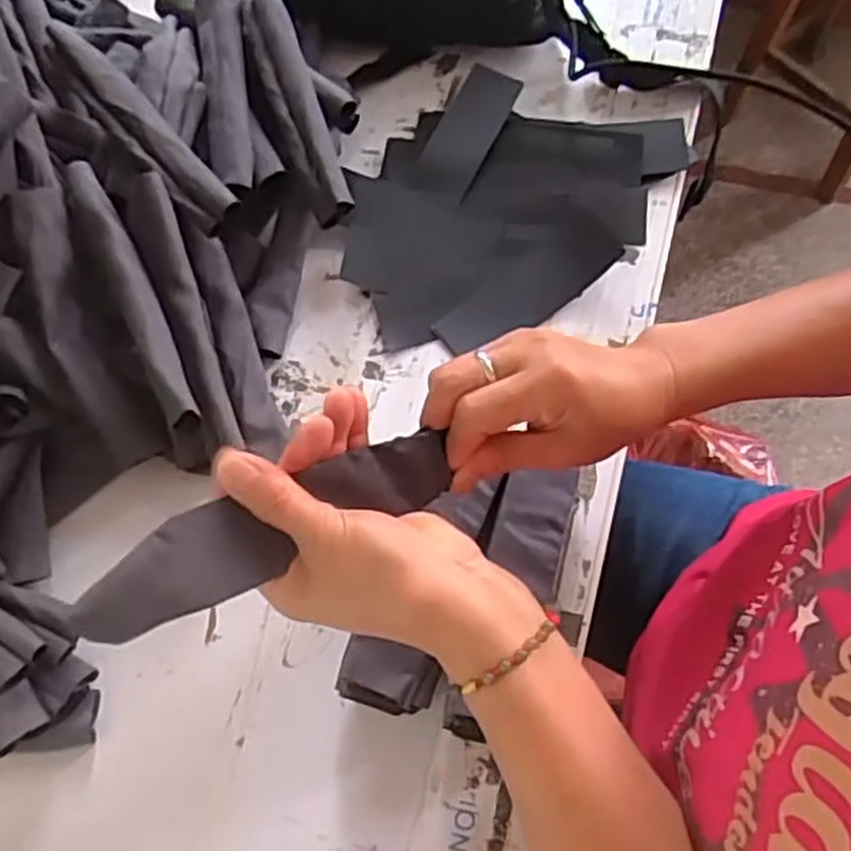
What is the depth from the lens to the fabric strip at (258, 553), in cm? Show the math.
Edges: (67, 617), (446, 455)
Physical span across the line of sight ≈ 18.7 cm
Apparent span = √((446 − 67)² + (617 − 455)²) = 412 px
Focal length ≈ 800 px
Distance = focal length × physical span / apparent span = 800 × 18.7 / 412 = 36.3 cm
